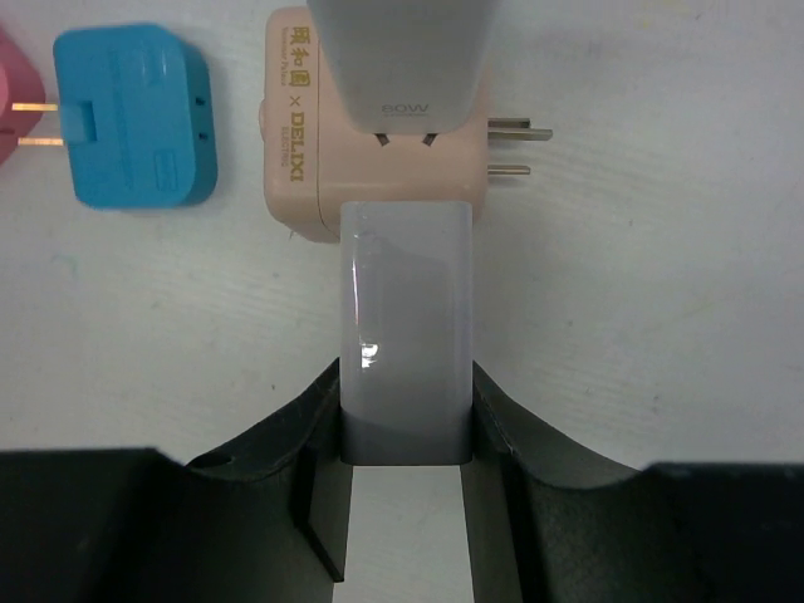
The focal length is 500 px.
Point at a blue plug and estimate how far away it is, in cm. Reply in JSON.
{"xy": [135, 94], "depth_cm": 17.8}
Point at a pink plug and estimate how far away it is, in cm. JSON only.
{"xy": [20, 82], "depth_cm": 18.9}
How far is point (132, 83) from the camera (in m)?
0.18
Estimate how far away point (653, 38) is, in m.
0.17
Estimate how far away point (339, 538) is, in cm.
11.3
